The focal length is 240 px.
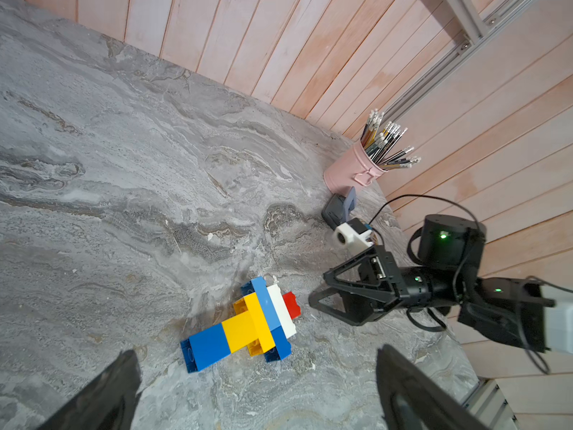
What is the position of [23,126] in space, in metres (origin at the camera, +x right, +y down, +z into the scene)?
(-0.307, -0.097, 0.248)

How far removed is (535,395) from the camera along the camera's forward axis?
589 mm

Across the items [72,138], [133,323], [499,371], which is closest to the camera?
[133,323]

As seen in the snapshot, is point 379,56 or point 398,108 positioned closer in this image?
point 379,56

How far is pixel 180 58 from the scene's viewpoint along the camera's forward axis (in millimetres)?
471

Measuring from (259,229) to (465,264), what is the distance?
279mm

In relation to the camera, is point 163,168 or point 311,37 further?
point 311,37

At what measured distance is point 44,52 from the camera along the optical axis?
30.8 centimetres

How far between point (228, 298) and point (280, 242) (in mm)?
137

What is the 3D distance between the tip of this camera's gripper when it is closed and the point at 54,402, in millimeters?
212

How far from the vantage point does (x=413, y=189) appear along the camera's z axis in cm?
78.0

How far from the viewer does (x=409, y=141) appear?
0.789 metres

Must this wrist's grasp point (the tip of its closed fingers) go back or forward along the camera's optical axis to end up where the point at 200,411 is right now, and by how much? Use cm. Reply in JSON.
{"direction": "forward", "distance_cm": 13.6}

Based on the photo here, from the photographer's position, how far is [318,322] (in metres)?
0.380

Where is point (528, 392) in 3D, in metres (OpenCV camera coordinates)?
(0.530, 0.370, 0.596)

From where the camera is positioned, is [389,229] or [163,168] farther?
[389,229]

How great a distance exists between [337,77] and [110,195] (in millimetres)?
599

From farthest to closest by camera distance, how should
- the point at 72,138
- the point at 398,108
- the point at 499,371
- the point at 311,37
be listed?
the point at 398,108
the point at 499,371
the point at 311,37
the point at 72,138

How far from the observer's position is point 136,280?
247 millimetres

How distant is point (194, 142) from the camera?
401 millimetres

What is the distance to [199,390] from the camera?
23.8 cm

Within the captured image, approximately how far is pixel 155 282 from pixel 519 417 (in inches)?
32.79

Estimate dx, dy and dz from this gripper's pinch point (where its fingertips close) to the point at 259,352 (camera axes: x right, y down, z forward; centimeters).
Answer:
(-2.1, 9.4, 17.6)

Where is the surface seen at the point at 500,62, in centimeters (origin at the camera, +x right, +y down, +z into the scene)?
(50.8, -34.2, 65.5)

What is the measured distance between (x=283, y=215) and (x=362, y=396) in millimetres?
287

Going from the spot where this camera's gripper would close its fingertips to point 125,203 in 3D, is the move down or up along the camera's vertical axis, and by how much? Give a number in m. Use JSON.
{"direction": "up", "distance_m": 0.066}

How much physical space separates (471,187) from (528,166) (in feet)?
0.337
